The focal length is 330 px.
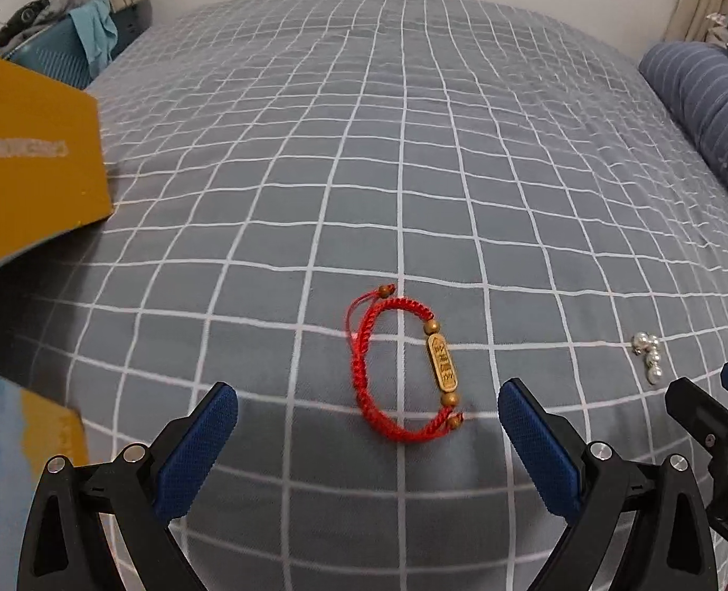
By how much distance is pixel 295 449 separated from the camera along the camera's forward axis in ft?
0.41

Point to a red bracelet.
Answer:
(402, 367)

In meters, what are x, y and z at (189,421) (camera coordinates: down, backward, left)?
(0.037, -0.082, 0.052)

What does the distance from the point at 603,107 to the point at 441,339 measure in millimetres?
568

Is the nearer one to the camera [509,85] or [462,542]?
[462,542]

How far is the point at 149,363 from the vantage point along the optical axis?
0.14 meters

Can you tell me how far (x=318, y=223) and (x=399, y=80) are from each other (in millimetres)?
278

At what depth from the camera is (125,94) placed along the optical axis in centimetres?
38.4

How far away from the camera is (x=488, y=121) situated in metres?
0.29

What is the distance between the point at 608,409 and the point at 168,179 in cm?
36.1

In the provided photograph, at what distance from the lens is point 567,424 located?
0.251ft

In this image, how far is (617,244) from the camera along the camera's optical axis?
0.664 feet

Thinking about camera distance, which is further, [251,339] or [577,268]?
[577,268]

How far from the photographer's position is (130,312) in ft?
0.52

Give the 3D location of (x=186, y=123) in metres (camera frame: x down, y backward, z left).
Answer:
(-0.198, -0.294, 0.204)

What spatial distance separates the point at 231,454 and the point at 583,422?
0.17 m

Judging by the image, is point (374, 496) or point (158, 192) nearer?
point (374, 496)

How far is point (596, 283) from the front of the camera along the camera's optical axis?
180 mm
